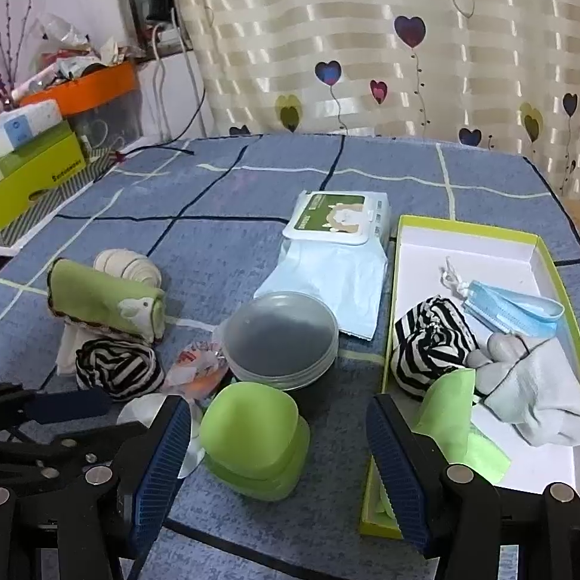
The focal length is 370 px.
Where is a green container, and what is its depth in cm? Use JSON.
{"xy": [255, 438], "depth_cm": 17.1}
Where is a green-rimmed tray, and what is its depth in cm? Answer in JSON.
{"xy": [536, 272], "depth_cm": 29.6}
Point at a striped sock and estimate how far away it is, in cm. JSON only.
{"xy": [431, 346], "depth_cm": 21.3}
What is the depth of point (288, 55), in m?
0.554
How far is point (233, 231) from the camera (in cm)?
41.1
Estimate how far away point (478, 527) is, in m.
0.056
